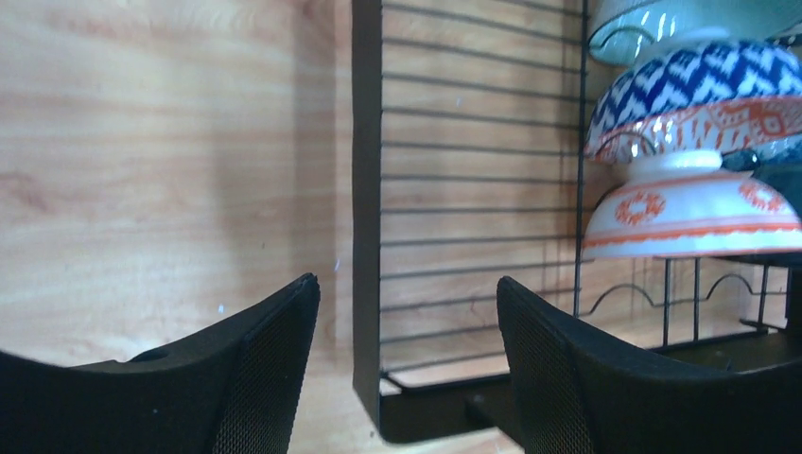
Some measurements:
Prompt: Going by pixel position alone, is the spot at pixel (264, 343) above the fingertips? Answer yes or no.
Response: no

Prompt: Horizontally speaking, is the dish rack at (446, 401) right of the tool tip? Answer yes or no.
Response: yes

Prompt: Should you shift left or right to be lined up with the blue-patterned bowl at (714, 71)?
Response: right

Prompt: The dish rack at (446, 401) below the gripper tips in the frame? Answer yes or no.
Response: yes

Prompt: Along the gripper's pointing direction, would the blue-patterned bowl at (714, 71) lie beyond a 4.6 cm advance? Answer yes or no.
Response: yes

